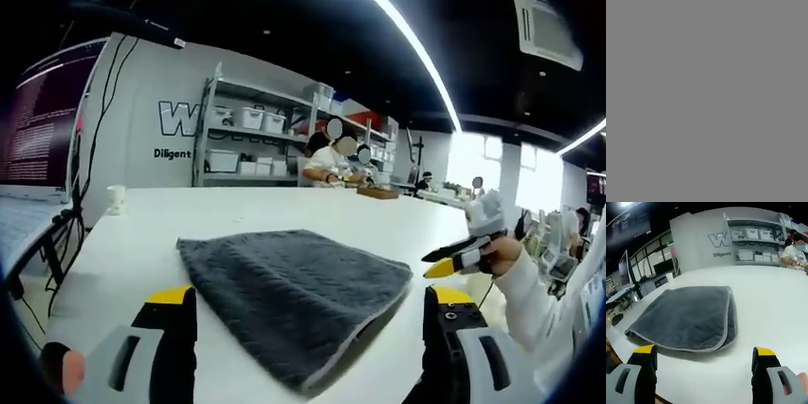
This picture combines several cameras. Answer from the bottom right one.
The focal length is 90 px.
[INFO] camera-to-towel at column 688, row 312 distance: 0.26 metres
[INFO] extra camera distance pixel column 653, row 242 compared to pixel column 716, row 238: 0.66 metres
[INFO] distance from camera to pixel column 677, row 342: 0.17 metres
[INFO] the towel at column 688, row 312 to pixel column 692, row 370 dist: 0.16 metres
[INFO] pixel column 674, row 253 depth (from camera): 2.34 metres
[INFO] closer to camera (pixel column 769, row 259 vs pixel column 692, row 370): pixel column 692, row 370
